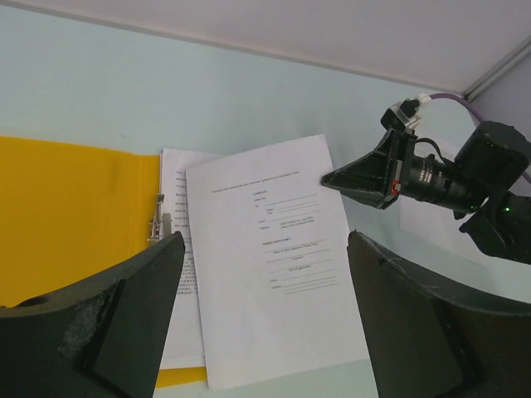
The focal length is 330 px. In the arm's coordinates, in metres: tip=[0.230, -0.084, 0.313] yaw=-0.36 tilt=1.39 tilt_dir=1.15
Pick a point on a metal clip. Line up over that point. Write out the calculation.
Metal clip: pixel (158, 220)
Going straight down, the gripper lands at: (191, 325)
Error right in the image ≈ -0.059 m
Error up in the image ≈ 0.135 m
Image right, in the arm's axes = (cos(yaw), sin(yaw)) = (cos(-0.36), sin(-0.36)) = (0.936, -0.352)
Image up, in the arm's axes = (-sin(yaw), cos(yaw)) = (0.352, 0.936)
Move = error right × image right + error up × image up = -0.059 × (0.936, -0.352) + 0.135 × (0.352, 0.936) = (-0.008, 0.147) m
New position = tip + move = (0.230, -0.084) + (-0.008, 0.147) = (0.222, 0.063) m
Distance to move = √((-0.008)² + 0.147²) = 0.147 m
Lined up before moving (within 0.02 m)? 0.147 ≥ 0.02, so no
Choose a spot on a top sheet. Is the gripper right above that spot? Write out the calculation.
Top sheet: pixel (278, 257)
Going straight down, the gripper lands at: (191, 325)
Error right in the image ≈ 0.100 m
Error up in the image ≈ 0.084 m
Image right, in the arm's axes = (cos(yaw), sin(yaw)) = (cos(-0.36), sin(-0.36)) = (0.936, -0.352)
Image up, in the arm's axes = (-sin(yaw), cos(yaw)) = (0.352, 0.936)
Move = error right × image right + error up × image up = 0.100 × (0.936, -0.352) + 0.084 × (0.352, 0.936) = (0.123, 0.043) m
New position = tip + move = (0.230, -0.084) + (0.123, 0.043) = (0.353, -0.041) m
Distance to move = √(0.123² + 0.043²) = 0.130 m
Lined up (within 0.02 m)? 0.130 ≥ 0.02, so no
